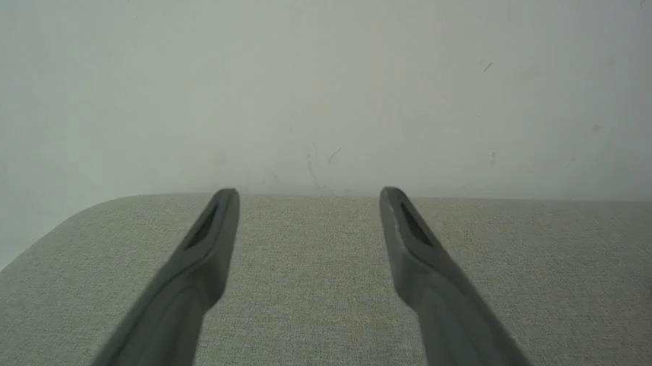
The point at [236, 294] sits 0.294 m from the camera.
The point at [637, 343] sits 0.214 m from the camera.
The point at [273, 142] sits 0.544 m from the camera.
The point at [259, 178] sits 0.582 m from the camera.
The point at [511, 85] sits 0.466 m from the camera.
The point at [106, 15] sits 0.440 m from the camera.
